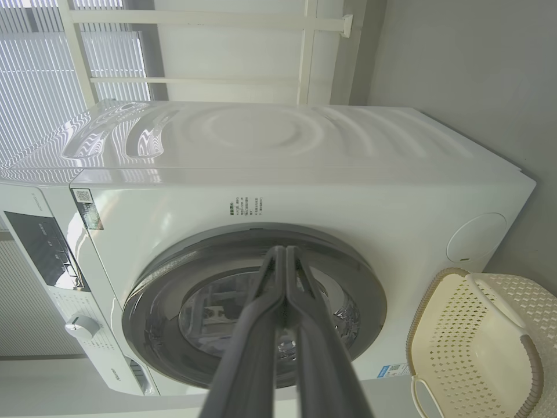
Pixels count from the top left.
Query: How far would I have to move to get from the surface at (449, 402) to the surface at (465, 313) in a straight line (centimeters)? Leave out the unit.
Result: 17.8
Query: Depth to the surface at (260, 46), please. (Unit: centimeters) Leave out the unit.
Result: 121.7
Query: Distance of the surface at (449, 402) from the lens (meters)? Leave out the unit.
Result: 0.522
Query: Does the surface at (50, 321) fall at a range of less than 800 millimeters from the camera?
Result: no
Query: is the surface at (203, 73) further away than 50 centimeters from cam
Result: yes
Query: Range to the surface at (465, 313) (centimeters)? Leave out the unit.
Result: 55.7
